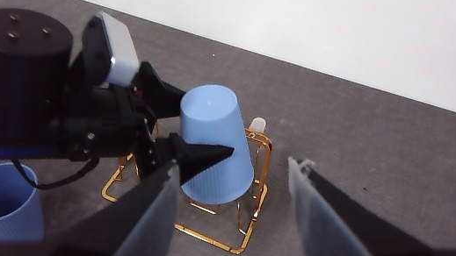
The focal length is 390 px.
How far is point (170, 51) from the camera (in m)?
0.88
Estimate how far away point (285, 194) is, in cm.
63.1
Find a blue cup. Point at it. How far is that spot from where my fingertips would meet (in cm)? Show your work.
Where the fingertips would meet: pixel (245, 189), depth: about 12.3 cm
Blue cup: pixel (211, 115), depth: about 35.5 cm
Forward = object depth - fingertip depth = 35.5 - 12.3 = 23.2 cm
Right of the fingertips: about -2.9 cm
Down from the fingertips: about -1.1 cm
Distance = sqrt(forward^2 + right^2 + down^2) = sqrt(23.2^2 + (-2.9)^2 + (-1.1)^2) = 23.4 cm
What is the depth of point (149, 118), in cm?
37.1
